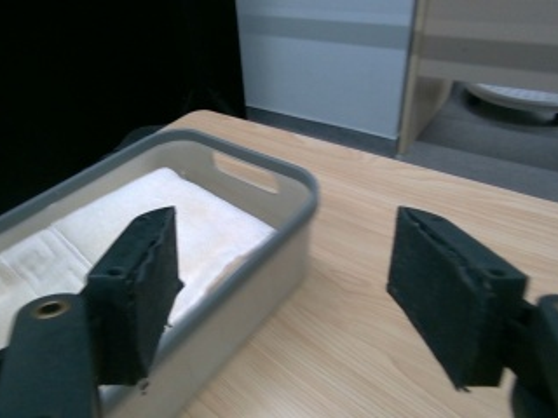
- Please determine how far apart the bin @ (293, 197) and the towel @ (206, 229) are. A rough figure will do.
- approximately 8 cm
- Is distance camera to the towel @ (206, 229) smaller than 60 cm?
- yes
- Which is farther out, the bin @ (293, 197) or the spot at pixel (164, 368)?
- the bin @ (293, 197)
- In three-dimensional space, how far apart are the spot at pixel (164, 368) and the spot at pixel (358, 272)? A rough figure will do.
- approximately 18 cm
